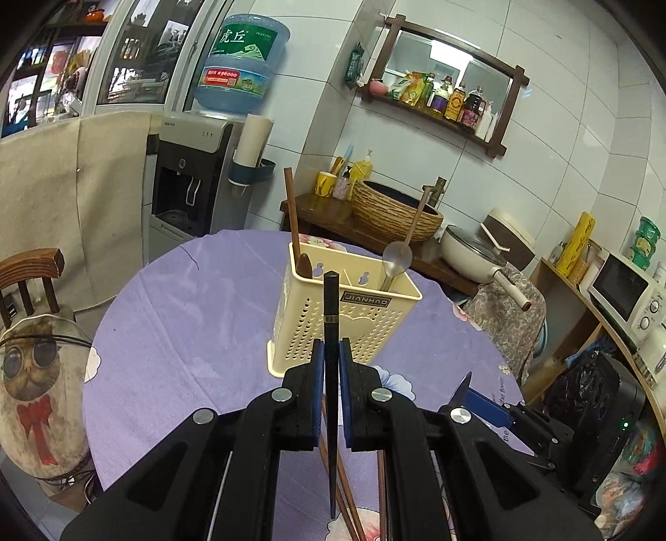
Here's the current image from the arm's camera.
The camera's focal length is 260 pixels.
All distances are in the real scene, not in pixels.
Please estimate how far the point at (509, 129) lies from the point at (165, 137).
1510 millimetres.
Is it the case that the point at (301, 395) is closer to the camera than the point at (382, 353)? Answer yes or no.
Yes.
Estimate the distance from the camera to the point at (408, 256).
295 millimetres.
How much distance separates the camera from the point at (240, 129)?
667 millimetres.
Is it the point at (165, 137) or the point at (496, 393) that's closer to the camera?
The point at (496, 393).
